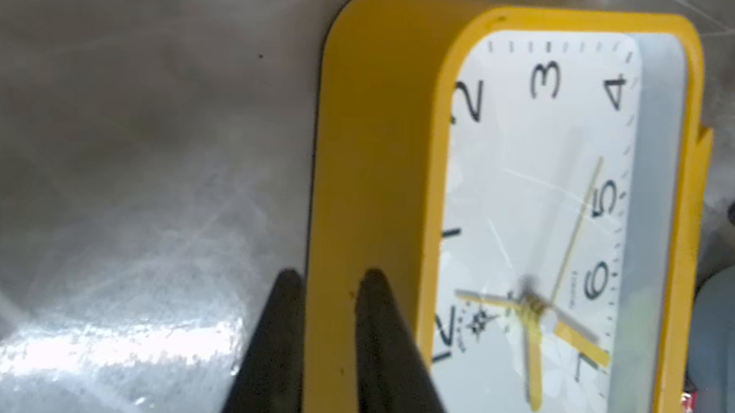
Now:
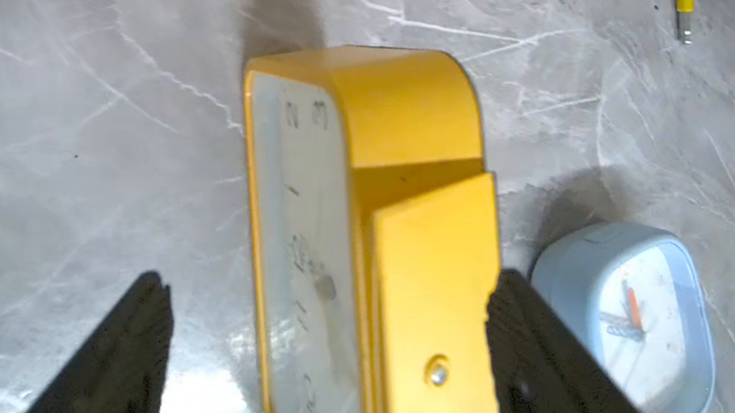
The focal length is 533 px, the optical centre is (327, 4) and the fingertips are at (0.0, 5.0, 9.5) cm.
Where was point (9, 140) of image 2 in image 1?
[178, 10]
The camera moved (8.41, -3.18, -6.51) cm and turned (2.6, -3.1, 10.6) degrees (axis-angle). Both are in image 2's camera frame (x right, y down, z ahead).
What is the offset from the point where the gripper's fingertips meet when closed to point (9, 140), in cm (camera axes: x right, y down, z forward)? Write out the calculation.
In image 1: (178, 10)
Lens distortion: small
Without the rotation = (178, 10) rotated by (-2.6, 3.1, -10.6) degrees = (214, 58)
Disparity in x = 214 - 9 = 205 px
Pixels from centre = 214 - 327 = -113 px
Depth = (focal length * move right - pixels from centre * move ahead) / disparity = (533 * 8.41 - (-113) * (-6.51)) / 205 = (4482.53 - 735.63) / 205 = 3746.9 / 205 = 18.3 cm
Right of the camera: about -11.0 cm
Down from the camera: about 4.3 cm
From the fingertips = (right, down, depth) - fingertips = (-11.0, 4.3, 18.3) - (0.0, 5.0, 9.5) = (-11.0, -0.7, 8.8) cm
Is that point where the fingertips would close? no
